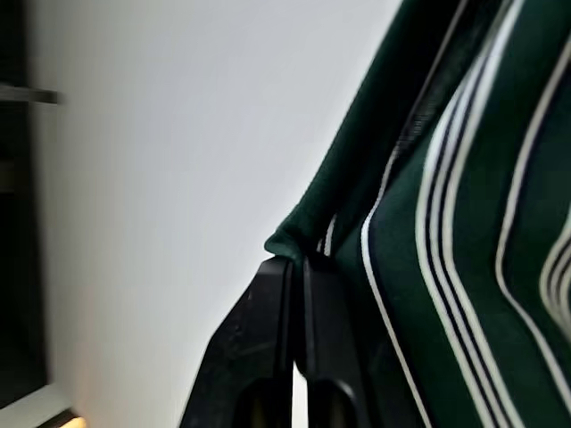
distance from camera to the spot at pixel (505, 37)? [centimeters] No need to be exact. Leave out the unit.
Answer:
9
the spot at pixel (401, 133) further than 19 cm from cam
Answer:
no
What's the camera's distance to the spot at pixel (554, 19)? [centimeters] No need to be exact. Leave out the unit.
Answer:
8
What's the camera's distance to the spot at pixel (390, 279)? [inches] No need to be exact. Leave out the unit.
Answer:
3
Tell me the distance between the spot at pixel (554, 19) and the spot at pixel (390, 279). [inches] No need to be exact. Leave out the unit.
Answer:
4
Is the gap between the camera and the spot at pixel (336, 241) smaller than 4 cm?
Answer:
no
